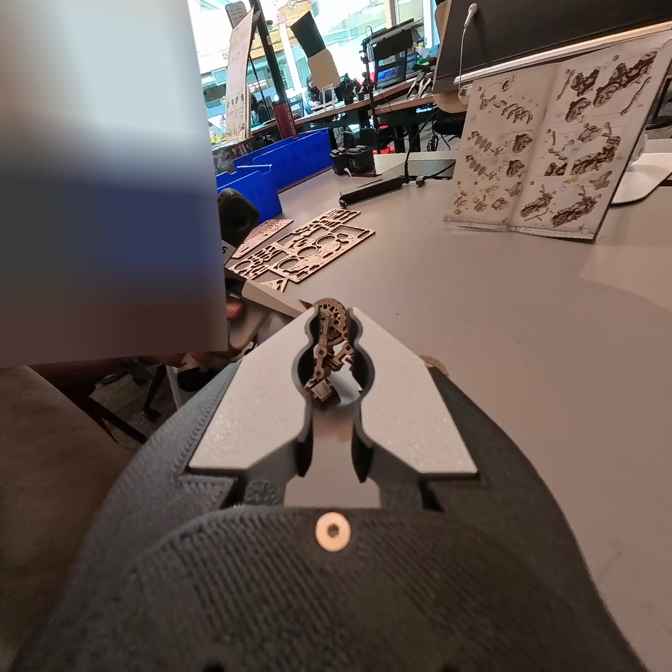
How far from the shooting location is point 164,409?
1.376m

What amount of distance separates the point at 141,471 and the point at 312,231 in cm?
53.3

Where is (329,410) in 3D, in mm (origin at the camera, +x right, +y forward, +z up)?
(-6, 237, -62)

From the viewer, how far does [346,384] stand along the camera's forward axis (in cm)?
25.3

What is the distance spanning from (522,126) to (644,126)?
10.7 cm

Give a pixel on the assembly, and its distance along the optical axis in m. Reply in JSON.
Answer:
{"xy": [328, 340], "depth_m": 0.191}

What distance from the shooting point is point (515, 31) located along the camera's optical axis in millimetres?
332

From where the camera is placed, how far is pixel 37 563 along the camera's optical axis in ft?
0.508

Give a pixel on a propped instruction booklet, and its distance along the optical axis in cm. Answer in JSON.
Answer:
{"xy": [547, 141], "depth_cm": 31.7}

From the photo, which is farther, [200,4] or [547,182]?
[200,4]

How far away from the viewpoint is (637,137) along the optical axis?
0.262 meters

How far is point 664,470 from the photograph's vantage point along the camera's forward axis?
151mm

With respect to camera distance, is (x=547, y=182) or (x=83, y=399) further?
(x=83, y=399)

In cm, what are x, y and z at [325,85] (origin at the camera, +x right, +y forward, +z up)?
(-9.7, 239.1, 209.5)

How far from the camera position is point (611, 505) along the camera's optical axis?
0.147 metres

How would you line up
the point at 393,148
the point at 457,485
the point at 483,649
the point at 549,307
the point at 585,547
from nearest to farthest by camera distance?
the point at 483,649 < the point at 457,485 < the point at 585,547 < the point at 549,307 < the point at 393,148

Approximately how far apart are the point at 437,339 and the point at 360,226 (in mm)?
322

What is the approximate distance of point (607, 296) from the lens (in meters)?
0.246

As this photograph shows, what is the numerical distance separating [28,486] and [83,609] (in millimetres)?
211
